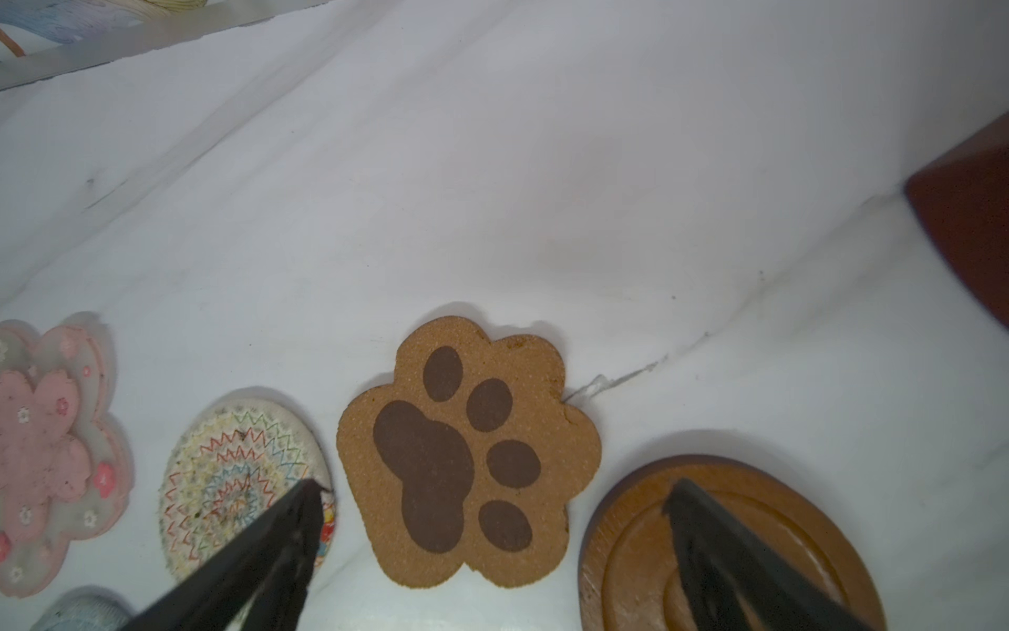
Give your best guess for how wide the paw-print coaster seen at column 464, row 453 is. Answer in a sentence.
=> The breadth of the paw-print coaster seen at column 464, row 453 is about 0.118 meters.
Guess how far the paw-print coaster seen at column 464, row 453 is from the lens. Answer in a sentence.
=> The paw-print coaster seen at column 464, row 453 lies at roughly 0.166 meters from the camera.
